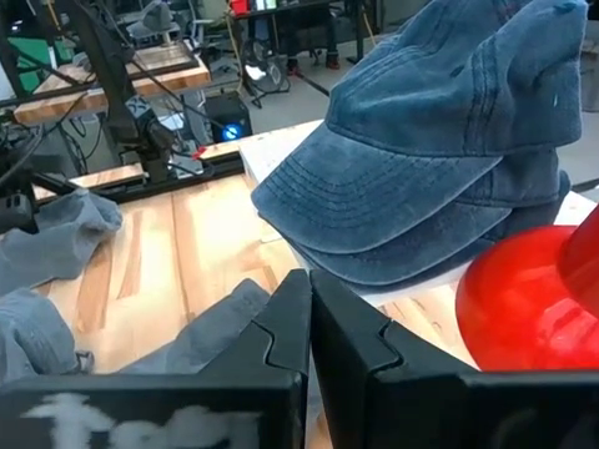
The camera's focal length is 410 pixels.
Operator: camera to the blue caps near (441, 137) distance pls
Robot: It's roughly 0.241m from the lens.
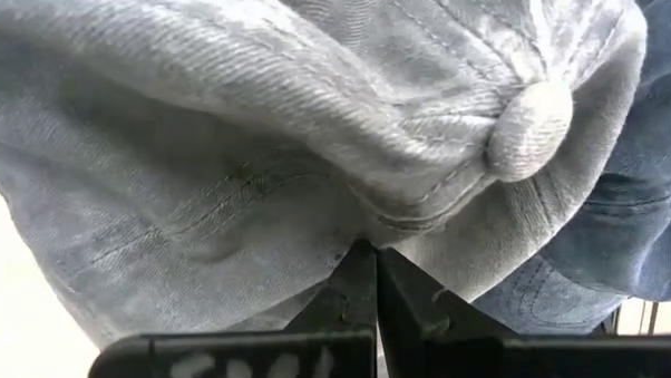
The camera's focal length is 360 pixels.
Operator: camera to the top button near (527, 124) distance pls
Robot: It's roughly 0.073m from the lens.
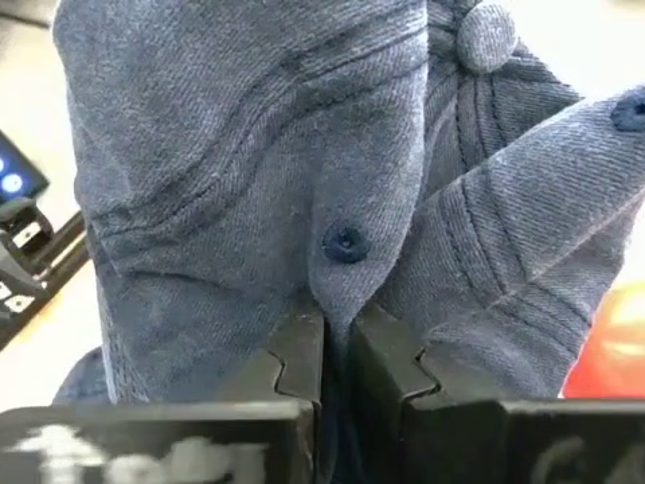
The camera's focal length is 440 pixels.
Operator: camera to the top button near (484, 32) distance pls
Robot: It's roughly 0.115m from the lens.
